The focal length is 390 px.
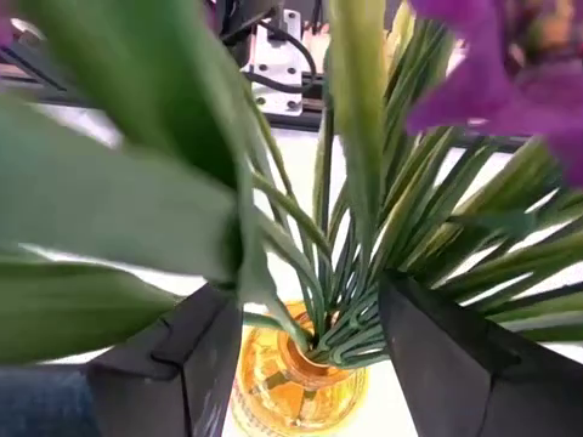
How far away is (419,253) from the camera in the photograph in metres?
0.103

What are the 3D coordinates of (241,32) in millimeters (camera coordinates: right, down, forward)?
(-48, -175, 364)

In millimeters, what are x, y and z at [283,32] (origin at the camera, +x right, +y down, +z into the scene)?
(-9, -197, 412)

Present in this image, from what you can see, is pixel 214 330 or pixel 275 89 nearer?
pixel 214 330

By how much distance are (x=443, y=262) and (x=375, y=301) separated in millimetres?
22

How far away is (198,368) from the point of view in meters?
0.062

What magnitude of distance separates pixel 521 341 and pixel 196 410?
2.19 inches

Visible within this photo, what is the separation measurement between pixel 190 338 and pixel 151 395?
2.1 cm

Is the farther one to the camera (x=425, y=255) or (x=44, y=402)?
(x=425, y=255)

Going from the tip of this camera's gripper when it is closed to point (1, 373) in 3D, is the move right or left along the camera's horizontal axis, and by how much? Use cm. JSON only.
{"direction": "left", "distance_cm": 3.1}

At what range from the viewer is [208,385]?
6.8cm

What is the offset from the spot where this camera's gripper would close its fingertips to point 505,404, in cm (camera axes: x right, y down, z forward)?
(2.5, 0.8, -5.2)

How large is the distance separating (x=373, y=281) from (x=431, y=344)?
3.4 cm

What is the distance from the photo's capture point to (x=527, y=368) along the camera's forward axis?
0.059 meters

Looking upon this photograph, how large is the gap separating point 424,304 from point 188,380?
5.0 cm

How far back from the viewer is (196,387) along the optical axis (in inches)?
2.39

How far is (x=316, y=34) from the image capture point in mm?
445

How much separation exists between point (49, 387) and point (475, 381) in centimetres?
6.1

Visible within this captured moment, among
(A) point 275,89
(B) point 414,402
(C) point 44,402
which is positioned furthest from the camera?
(A) point 275,89

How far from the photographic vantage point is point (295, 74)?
39.9 cm

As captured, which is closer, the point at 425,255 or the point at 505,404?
the point at 505,404

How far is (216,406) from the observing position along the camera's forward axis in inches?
2.96

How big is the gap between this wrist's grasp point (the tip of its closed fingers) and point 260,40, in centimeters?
35.9

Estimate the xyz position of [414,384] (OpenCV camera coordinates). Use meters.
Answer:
(0.026, 0.035, 0.084)

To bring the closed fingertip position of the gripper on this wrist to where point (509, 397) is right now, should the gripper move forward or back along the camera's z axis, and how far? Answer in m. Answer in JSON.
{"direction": "back", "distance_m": 0.053}

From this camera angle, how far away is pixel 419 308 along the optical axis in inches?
3.19

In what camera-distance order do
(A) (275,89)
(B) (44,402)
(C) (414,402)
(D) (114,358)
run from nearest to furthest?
1. (B) (44,402)
2. (D) (114,358)
3. (C) (414,402)
4. (A) (275,89)
